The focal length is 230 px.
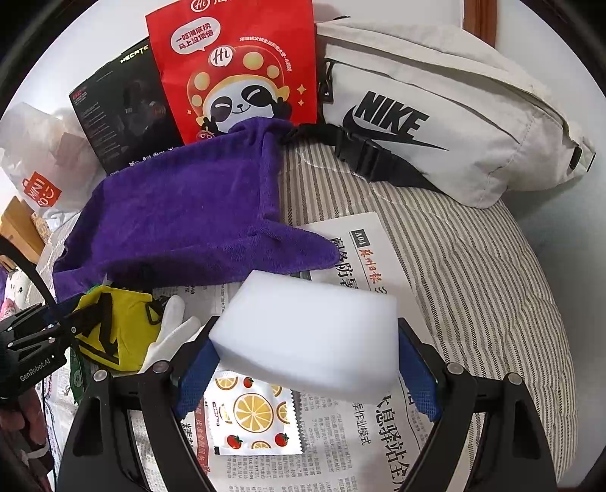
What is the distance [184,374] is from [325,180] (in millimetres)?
249

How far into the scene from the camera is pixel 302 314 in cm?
10.4

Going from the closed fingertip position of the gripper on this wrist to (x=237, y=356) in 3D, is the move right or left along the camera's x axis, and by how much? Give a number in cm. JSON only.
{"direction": "left", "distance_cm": 3.3}

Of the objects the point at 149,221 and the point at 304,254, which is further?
the point at 149,221

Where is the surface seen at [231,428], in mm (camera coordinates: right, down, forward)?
(-53, 117, 122)

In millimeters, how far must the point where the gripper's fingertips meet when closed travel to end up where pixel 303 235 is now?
75

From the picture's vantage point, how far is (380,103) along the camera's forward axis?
0.709 ft

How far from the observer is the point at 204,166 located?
0.29m

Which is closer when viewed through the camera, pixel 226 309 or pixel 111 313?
pixel 226 309

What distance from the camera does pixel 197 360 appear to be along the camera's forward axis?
7.7 centimetres

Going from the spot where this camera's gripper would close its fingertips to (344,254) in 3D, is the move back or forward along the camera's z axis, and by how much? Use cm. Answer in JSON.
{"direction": "forward", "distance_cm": 7.3}

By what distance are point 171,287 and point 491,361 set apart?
29.6 centimetres

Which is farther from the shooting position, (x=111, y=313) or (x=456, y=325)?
(x=456, y=325)

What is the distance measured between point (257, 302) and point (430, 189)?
0.25 metres

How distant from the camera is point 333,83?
0.809 ft

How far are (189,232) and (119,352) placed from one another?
14.6cm

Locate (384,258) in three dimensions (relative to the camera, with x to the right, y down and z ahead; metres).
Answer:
(0.067, 0.001, 0.197)

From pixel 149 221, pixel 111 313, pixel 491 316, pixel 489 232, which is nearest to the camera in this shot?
pixel 111 313

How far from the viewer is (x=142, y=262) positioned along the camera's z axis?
17.2 centimetres

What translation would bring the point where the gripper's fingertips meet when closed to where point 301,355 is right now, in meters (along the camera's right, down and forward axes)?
(-0.004, 0.004, -0.040)

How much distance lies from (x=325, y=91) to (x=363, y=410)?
36.1 cm

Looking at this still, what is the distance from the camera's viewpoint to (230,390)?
13.3 cm

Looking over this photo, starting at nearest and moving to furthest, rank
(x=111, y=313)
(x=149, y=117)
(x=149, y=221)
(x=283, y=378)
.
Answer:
(x=283, y=378)
(x=111, y=313)
(x=149, y=221)
(x=149, y=117)

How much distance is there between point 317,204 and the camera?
0.24m

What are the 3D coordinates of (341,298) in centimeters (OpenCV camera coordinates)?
(1.6, 2.0, 11.1)

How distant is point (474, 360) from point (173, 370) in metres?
0.20

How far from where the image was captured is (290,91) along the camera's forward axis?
26.7 centimetres
